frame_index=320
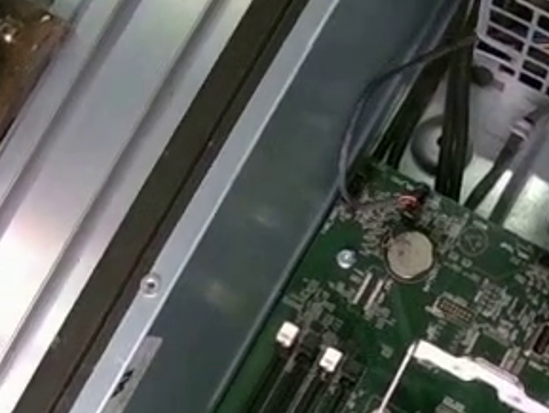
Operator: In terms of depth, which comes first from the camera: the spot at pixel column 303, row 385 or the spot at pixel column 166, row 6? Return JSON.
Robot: {"answer": "spot at pixel column 303, row 385"}
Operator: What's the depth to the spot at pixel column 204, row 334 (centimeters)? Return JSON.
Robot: {"answer_cm": 25.9}
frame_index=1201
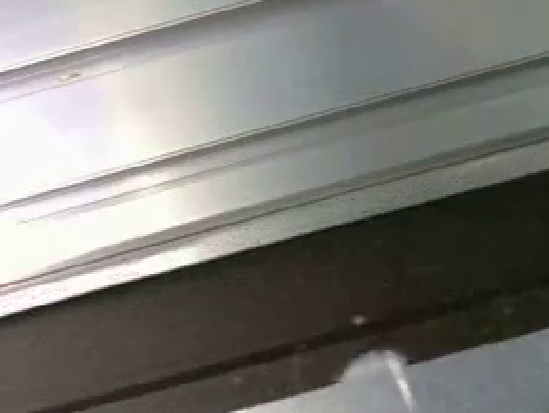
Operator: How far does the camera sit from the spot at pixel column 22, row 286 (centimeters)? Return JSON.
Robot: {"answer_cm": 24.3}
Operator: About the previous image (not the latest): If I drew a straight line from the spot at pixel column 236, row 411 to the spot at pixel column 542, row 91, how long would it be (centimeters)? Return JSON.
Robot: {"answer_cm": 19.3}
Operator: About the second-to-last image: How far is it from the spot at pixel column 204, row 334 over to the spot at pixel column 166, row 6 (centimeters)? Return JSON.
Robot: {"answer_cm": 19.3}
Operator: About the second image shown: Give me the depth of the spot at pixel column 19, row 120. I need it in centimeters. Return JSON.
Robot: {"answer_cm": 24.9}
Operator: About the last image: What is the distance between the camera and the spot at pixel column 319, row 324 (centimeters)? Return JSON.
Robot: {"answer_cm": 5.7}
